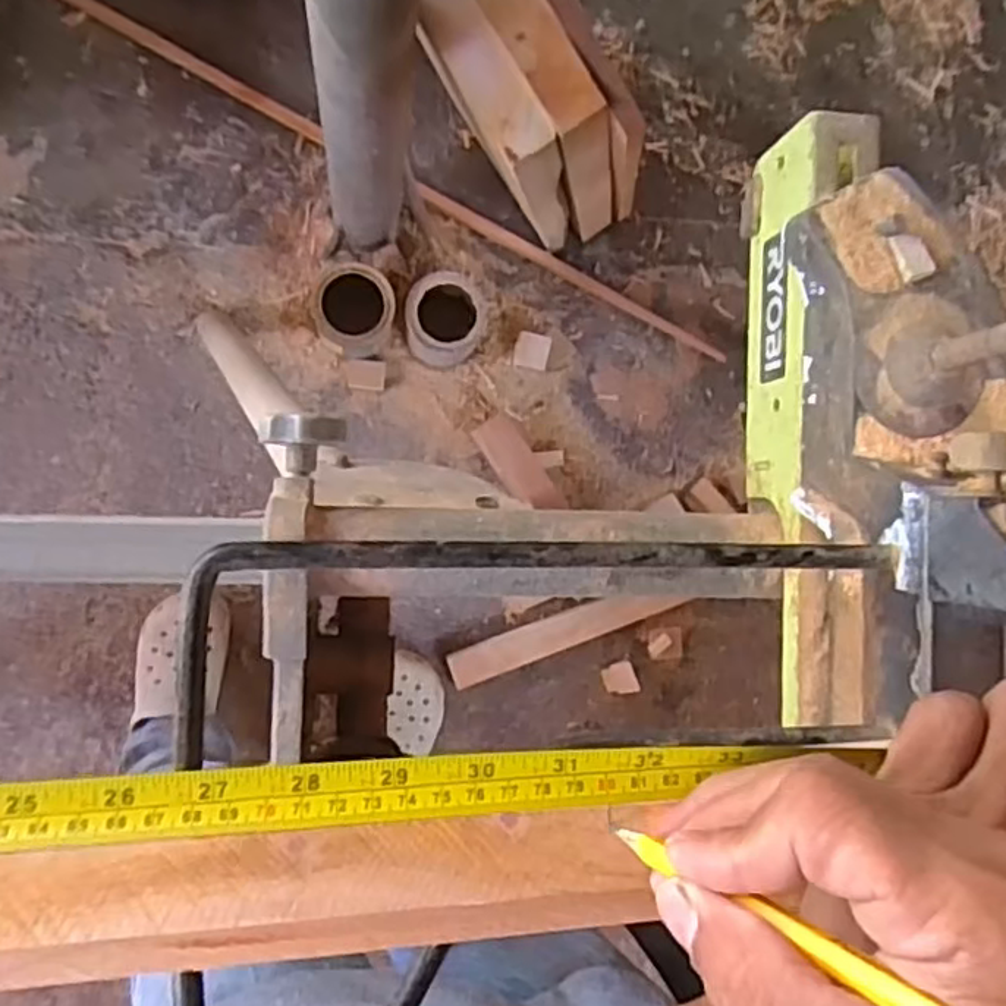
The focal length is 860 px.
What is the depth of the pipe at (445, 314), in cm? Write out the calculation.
Endpoints: (445, 271), (445, 369)
Physical span ≈ 12.9 cm
Span in the image = 369 − 271 = 98 px
Distance from the camera = focal length × physical span / span in the image = 860 × 12.9 / 98 = 113.2 cm
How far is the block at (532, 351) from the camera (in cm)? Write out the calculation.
Endpoints: (535, 332), (527, 369)
Physical span ≈ 5.2 cm
Span in the image = √((535 − 527)² + (369 − 332)²) = 38 px
Distance from the camera = focal length × physical span / span in the image = 860 × 5.2 / 38 = 117.7 cm
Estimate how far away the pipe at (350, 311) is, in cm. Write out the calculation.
Endpoints: (355, 262), (355, 358)
Physical span ≈ 12.3 cm
Span in the image = 358 − 262 = 96 px
Distance from the camera = focal length × physical span / span in the image = 860 × 12.3 / 96 = 110.2 cm
